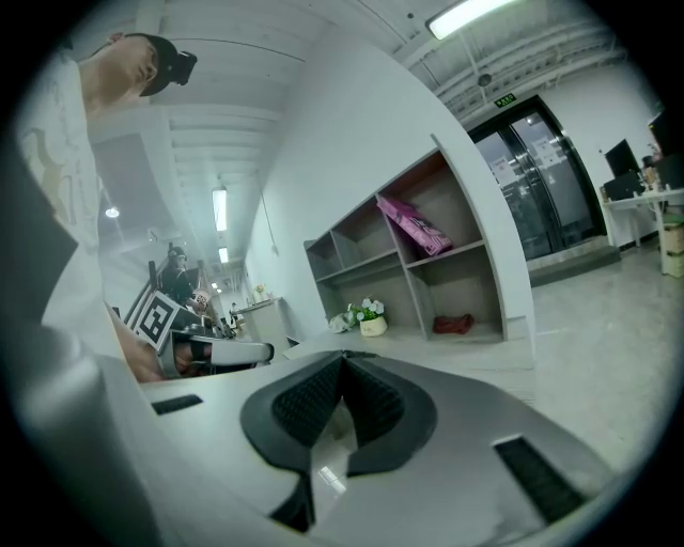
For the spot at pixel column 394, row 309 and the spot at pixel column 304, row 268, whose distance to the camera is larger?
spot at pixel column 304, row 268

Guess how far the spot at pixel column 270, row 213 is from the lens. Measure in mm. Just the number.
1767

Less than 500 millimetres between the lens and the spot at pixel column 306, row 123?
No.

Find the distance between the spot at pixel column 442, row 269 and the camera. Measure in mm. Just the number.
536

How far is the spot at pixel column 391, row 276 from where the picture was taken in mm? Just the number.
720

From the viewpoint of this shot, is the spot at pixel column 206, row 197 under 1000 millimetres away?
No.

